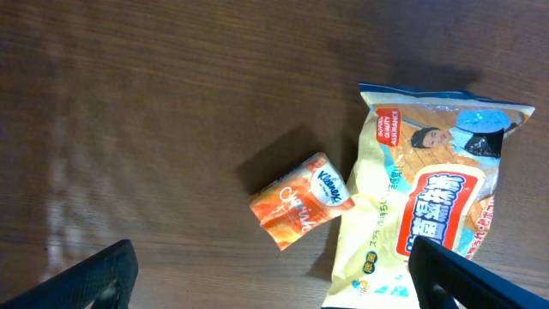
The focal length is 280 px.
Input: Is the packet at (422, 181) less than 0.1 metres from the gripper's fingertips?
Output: Nope
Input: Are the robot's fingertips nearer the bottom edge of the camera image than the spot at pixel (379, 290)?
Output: Nope
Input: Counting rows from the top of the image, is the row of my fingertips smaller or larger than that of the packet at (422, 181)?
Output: Larger
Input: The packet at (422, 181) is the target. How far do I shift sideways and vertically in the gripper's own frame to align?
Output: 0.117 metres right and 0.043 metres down
